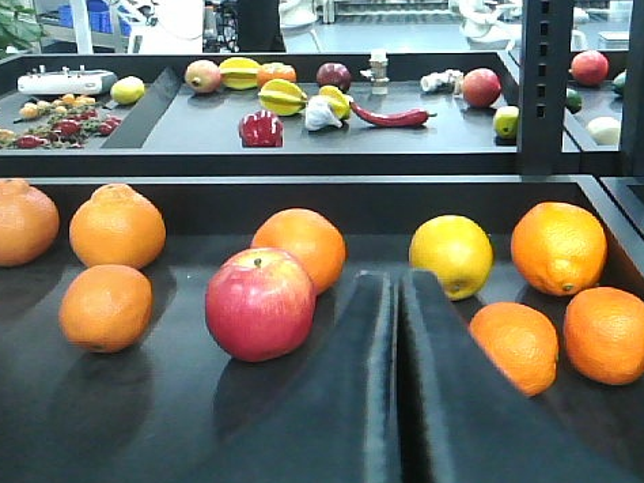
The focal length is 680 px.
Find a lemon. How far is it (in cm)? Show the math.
Pixel: (451, 256)
Endpoints: (421, 224), (487, 281)
Apparent size = sqrt((487 - 421)^2 + (281 - 224)^2) = 87 px
Actual size: about 8.4 cm
Distance = focal length * actual size / apparent size = 680 * 8.4 / 87 = 65.7 cm
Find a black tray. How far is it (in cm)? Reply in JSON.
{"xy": [163, 418], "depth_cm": 52.3}
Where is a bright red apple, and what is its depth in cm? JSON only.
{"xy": [258, 304], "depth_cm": 55.7}
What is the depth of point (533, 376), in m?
0.512
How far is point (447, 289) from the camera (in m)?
0.660
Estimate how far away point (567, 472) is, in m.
0.063
